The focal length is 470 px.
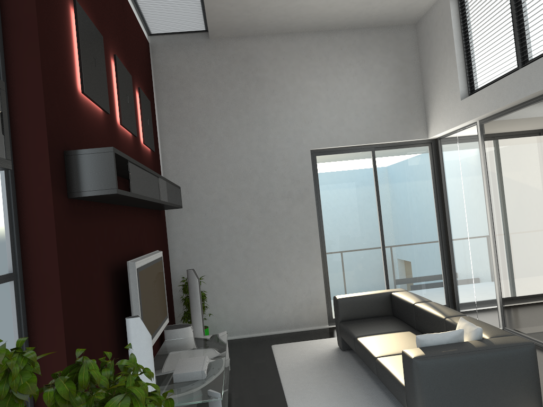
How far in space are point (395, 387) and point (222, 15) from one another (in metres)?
5.04

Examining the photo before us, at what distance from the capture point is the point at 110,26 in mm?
4580

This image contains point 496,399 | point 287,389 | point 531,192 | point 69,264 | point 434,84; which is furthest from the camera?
point 434,84

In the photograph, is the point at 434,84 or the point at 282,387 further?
the point at 434,84

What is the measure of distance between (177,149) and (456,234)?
434 centimetres

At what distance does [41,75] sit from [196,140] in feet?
14.1

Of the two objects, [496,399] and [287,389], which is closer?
[496,399]

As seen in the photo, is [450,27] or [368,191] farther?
[368,191]

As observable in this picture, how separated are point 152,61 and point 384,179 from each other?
13.0 feet

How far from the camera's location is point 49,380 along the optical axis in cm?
267

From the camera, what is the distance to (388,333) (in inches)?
195

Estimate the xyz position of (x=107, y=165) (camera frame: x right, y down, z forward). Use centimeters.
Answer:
(-104, -24, 298)

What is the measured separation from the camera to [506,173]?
556cm

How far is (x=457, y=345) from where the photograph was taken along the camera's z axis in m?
3.41

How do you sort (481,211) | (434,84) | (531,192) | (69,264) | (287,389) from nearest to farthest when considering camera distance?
(69,264)
(287,389)
(531,192)
(481,211)
(434,84)

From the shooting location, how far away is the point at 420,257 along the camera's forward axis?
24.0 ft

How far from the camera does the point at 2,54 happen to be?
2700 millimetres

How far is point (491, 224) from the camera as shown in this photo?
5976mm

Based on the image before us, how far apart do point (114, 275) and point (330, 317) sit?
13.6ft

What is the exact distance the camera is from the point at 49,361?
2674mm

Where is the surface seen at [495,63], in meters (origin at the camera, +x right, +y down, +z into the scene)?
(2.61, -1.63, 5.49)

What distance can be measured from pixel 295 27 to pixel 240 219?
117 inches

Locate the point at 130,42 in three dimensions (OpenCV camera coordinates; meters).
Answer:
(-1.66, -1.89, 5.53)
